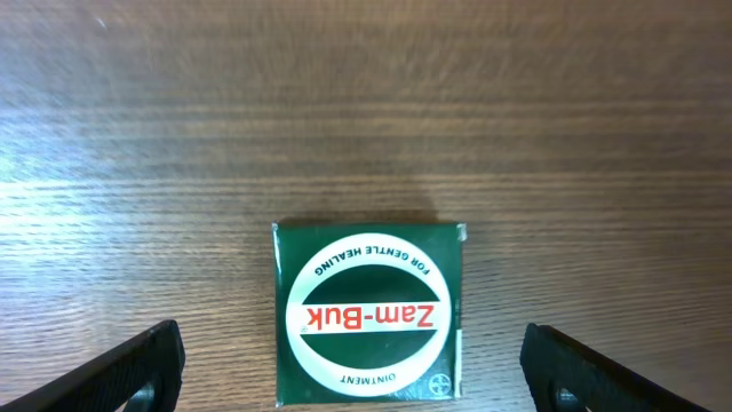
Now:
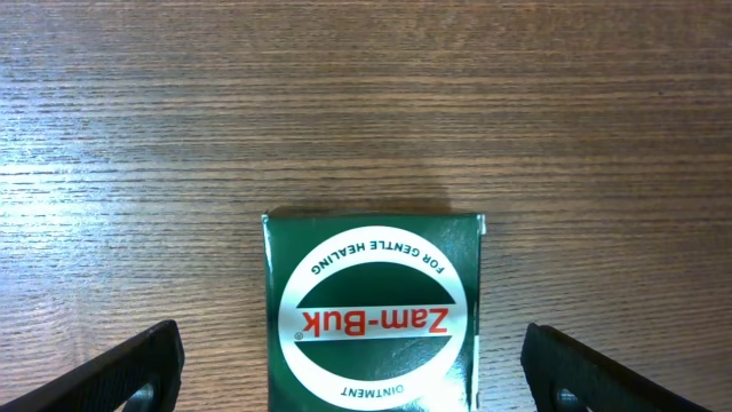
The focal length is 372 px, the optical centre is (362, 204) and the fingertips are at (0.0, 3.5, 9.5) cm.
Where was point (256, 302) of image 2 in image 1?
[264, 303]
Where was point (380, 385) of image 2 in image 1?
[374, 373]
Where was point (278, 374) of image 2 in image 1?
[286, 363]
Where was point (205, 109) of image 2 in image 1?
[222, 133]
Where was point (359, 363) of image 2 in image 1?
[356, 353]
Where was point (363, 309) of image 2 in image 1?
[360, 306]
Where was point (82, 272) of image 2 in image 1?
[110, 276]
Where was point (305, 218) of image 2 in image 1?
[310, 227]
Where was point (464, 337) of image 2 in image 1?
[448, 330]
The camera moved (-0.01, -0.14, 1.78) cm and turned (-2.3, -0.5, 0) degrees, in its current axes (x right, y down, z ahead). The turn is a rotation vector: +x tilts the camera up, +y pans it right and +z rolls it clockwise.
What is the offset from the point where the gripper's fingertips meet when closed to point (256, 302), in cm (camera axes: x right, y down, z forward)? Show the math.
Same point in image 1: (264, 303)
Lens distortion: small
With the camera's turn undone = (264, 303) rotated by (2.3, 0.5, 0) degrees = (268, 287)
Parallax in y = 287 − 302 = -15 px
Pixels from centre = 287 − 204 = 83 px
Depth = (focal length × move down − pixels from centre × move ahead) / parallax = (372 × (-0.14) − 83 × 1.78) / (-15) = (-52.08 − 147.74) / (-15) = -199.82 / (-15) = 13.3 cm
Right of the camera = (x − centre x) × depth / focal length = (256 − 362) × 13.3 / 372 = -3.8 cm
Down from the camera = (y − centre y) × depth / focal length = (302 − 204) × 13.3 / 372 = 3.5 cm
From the fingertips = (right, down, depth) − fingertips = (-3.8, 3.5, 13.3) − (0.0, 3.5, 9.5) = (-3.8, 0.0, 3.8) cm
Would the fingertips close on that exact spot? no
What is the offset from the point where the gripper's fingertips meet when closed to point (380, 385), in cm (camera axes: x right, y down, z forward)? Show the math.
Same point in image 1: (374, 373)
Lens distortion: small
With the camera's turn undone = (374, 373) rotated by (2.3, 0.5, 0) degrees = (377, 355)
Parallax in y = 355 − 385 = -30 px
Pixels from centre = 355 − 204 = 151 px
Depth = (focal length × move down − pixels from centre × move ahead) / parallax = (372 × (-0.14) − 151 × 1.78) / (-30) = (-52.08 − 268.78) / (-30) = -320.86 / (-30) = 10.7 cm
Right of the camera = (x − centre x) × depth / focal length = (380 − 362) × 10.7 / 372 = 0.5 cm
Down from the camera = (y − centre y) × depth / focal length = (385 − 204) × 10.7 / 372 = 5.2 cm
From the fingertips = (right, down, depth) − fingertips = (0.5, 5.2, 10.7) − (0.0, 3.5, 9.5) = (0.5, 1.7, 1.2) cm
Would the fingertips close on that exact spot? no
